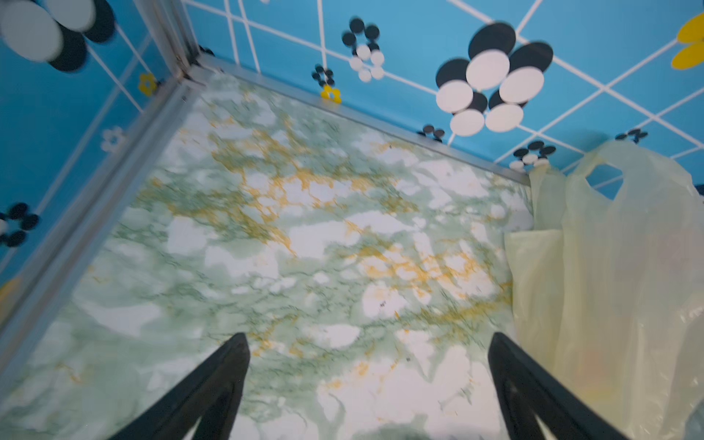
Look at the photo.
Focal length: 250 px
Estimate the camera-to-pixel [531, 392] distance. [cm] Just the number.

7

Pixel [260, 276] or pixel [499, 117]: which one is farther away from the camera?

pixel [499, 117]

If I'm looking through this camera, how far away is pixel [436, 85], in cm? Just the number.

38

